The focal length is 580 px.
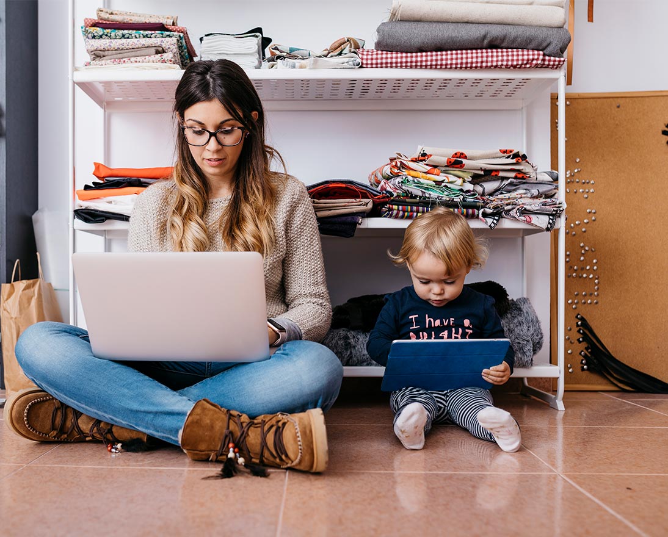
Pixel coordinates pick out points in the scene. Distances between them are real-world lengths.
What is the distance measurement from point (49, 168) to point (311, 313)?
1309 millimetres

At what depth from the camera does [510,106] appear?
78.8 inches

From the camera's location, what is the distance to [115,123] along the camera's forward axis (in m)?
2.01

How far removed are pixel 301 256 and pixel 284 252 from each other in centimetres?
4

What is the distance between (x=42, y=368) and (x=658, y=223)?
6.36ft

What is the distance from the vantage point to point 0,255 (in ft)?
6.26

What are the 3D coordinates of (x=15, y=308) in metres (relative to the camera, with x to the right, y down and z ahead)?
(-0.97, 0.12, 1.78)

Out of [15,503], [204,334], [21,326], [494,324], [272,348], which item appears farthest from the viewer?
[21,326]

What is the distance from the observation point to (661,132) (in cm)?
201

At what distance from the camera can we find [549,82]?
70.6 inches

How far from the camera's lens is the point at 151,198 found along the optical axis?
1444 mm

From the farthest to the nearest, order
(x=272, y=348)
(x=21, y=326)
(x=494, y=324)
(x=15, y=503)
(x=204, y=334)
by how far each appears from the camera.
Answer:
1. (x=21, y=326)
2. (x=494, y=324)
3. (x=272, y=348)
4. (x=204, y=334)
5. (x=15, y=503)

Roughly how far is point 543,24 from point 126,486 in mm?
1558

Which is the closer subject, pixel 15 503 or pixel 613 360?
pixel 15 503

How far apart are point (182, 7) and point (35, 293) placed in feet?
3.52

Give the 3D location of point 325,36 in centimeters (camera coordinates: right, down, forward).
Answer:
(-3, -80, 200)

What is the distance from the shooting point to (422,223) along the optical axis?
4.83 feet

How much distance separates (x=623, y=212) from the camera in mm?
2018

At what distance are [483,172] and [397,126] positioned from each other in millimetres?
416

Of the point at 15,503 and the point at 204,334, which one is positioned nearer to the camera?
the point at 15,503

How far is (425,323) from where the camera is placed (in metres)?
1.49

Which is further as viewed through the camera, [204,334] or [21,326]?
[21,326]

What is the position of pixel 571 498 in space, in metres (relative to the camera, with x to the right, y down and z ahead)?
(0.37, 0.36, 0.91)
